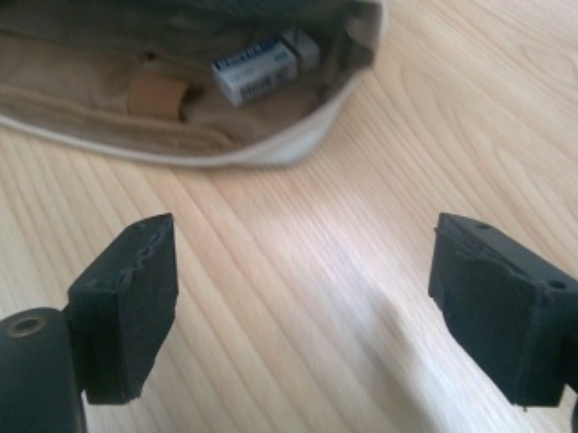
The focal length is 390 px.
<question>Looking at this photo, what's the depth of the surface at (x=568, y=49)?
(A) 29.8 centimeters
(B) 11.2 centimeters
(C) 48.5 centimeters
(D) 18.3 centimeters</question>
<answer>(D)</answer>
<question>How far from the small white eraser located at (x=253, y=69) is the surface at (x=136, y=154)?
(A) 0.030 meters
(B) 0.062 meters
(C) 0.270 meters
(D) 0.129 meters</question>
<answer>(B)</answer>
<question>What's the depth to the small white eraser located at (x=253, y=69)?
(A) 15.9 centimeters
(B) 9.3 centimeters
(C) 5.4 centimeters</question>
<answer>(A)</answer>
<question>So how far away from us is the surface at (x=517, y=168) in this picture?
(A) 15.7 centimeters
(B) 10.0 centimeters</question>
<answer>(A)</answer>
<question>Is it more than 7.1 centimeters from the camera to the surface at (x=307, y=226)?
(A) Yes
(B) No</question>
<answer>(A)</answer>
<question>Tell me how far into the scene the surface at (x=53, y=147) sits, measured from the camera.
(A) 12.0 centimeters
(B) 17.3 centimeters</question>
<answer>(B)</answer>
